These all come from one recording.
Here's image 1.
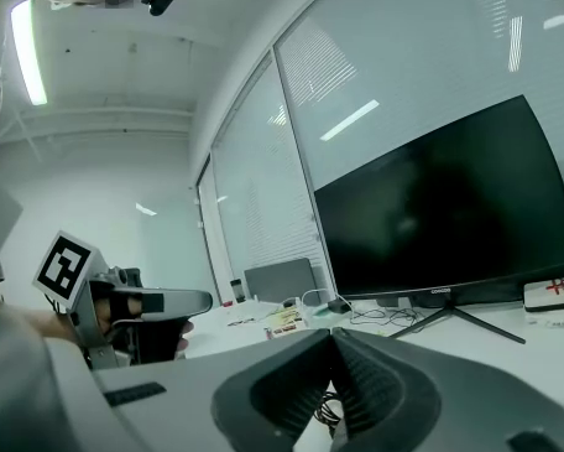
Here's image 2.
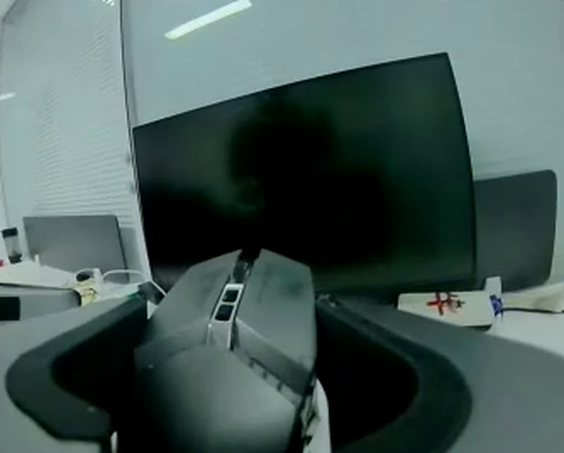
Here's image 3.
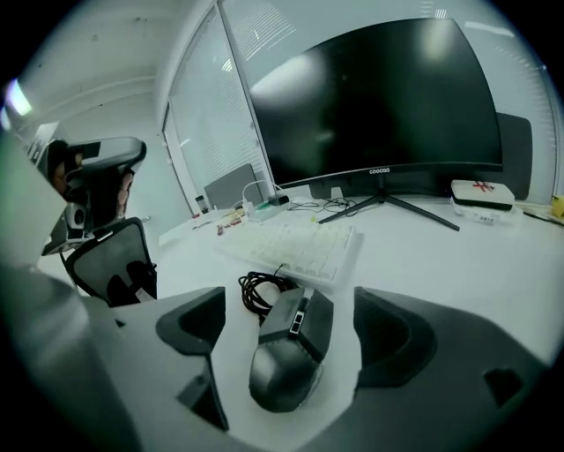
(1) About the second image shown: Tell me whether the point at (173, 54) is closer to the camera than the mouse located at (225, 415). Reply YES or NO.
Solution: NO.
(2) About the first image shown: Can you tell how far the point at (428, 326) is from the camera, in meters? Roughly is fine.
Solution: ~0.34m.
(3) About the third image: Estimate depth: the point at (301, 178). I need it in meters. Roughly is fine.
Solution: ~0.37m.
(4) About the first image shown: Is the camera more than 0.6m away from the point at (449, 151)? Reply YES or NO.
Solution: NO.
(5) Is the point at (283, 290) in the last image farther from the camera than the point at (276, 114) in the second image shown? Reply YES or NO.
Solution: NO.
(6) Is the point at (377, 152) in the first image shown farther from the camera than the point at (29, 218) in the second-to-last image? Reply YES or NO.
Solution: NO.
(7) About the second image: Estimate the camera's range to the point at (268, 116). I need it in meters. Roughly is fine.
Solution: ~0.40m.
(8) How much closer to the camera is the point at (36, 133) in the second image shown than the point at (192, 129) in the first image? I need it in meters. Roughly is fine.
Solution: 1.99m.
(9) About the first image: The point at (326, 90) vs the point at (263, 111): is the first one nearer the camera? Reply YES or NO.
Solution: YES.
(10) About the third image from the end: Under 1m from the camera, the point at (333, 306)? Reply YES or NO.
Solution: YES.
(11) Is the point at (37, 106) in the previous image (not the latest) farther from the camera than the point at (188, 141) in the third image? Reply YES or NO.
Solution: NO.
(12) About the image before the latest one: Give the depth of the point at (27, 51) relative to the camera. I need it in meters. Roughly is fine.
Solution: ~0.71m.
